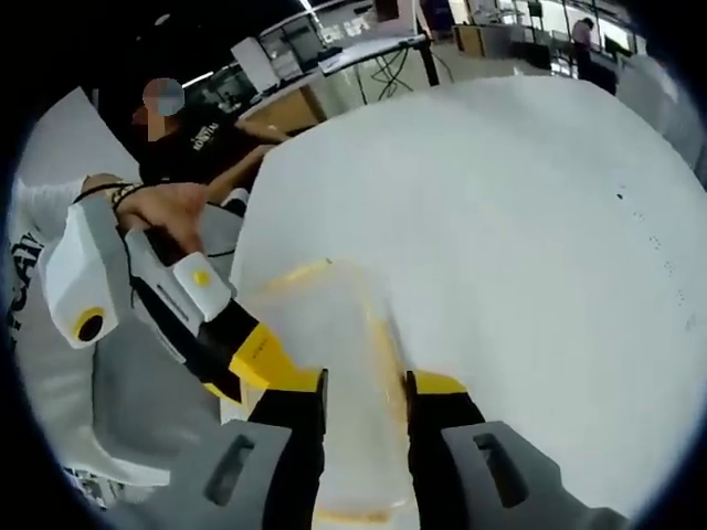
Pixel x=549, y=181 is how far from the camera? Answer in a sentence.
That's 208 mm.
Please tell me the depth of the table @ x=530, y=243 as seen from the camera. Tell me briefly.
About 186 mm from the camera.
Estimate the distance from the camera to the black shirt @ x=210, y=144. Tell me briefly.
Somewhere near 655 mm.
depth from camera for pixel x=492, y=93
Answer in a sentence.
I'd estimate 359 mm.
